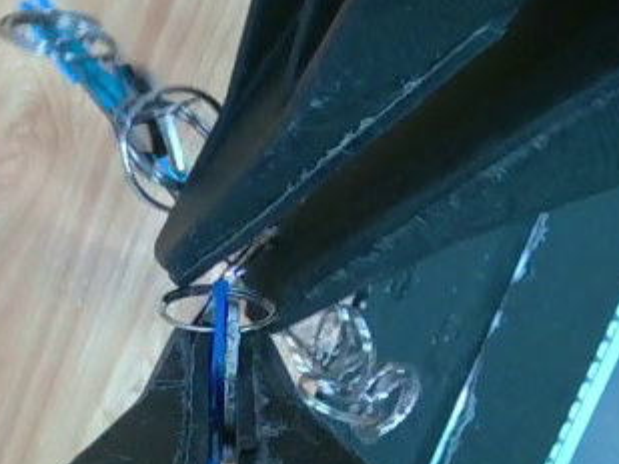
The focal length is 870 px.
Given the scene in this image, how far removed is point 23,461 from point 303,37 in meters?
0.328

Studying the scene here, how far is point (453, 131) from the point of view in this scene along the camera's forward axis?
4.51 inches

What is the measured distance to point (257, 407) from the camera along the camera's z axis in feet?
0.339

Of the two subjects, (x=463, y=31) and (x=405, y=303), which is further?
(x=405, y=303)

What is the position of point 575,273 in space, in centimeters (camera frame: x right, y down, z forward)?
(12.3, 1.9, 41.5)

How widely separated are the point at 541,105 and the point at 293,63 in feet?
0.124

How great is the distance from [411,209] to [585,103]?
28 millimetres

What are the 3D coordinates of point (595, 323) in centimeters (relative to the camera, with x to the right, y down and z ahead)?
(13.4, 4.3, 42.2)

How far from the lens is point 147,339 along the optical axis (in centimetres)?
39.1

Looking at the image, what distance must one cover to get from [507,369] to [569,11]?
335mm

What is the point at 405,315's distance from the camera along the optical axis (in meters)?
0.408

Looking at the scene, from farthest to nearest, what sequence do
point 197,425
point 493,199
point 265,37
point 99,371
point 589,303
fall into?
1. point 589,303
2. point 99,371
3. point 265,37
4. point 493,199
5. point 197,425

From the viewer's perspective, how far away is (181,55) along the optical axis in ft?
1.206

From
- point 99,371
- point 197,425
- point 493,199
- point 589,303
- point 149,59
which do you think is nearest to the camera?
point 197,425

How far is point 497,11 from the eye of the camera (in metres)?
0.098

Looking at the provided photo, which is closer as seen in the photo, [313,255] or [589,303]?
[313,255]

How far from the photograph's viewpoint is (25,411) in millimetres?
388

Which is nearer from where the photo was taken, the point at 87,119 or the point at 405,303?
the point at 87,119

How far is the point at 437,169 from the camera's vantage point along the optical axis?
0.384 feet

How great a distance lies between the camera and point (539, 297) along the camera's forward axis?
41.5 cm

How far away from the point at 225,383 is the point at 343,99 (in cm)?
4.0

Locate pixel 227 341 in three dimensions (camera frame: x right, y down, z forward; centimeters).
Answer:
(-1.3, 1.6, 12.9)

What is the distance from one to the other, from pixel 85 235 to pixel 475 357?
0.624 ft
